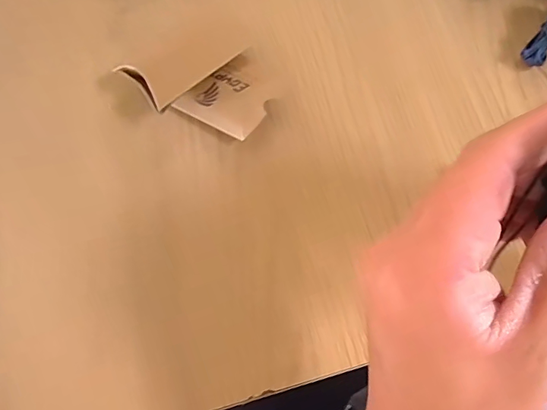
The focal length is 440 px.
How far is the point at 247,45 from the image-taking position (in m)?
0.331

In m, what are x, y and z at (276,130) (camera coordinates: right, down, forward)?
(0.005, -0.050, 0.311)

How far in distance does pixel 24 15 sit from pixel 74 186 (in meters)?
0.146

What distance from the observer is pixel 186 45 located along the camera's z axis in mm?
327

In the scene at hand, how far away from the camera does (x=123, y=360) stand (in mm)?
280

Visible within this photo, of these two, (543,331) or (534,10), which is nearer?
(543,331)

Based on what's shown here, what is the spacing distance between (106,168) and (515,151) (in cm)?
28.0

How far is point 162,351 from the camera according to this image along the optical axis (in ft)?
0.909

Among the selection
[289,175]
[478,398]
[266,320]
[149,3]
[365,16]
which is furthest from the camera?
[149,3]

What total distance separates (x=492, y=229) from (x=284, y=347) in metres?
0.174

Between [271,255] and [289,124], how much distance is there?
9.2 cm

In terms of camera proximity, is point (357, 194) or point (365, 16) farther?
point (365, 16)

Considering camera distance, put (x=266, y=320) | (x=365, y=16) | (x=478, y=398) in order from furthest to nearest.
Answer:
(x=365, y=16) > (x=266, y=320) > (x=478, y=398)

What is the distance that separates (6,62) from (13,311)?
0.594 feet

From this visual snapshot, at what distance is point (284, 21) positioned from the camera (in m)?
0.339

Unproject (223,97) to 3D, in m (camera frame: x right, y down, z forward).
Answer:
(-0.030, -0.070, 0.312)

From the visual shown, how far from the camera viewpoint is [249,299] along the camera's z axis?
277 millimetres

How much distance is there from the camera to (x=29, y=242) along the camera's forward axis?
0.322 m

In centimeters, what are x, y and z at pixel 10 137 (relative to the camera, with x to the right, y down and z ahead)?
(-17.3, -4.4, 34.9)

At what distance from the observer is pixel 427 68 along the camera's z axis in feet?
0.999

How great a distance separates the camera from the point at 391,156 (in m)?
0.287

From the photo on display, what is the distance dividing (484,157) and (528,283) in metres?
0.041

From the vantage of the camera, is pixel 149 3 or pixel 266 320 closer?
pixel 266 320
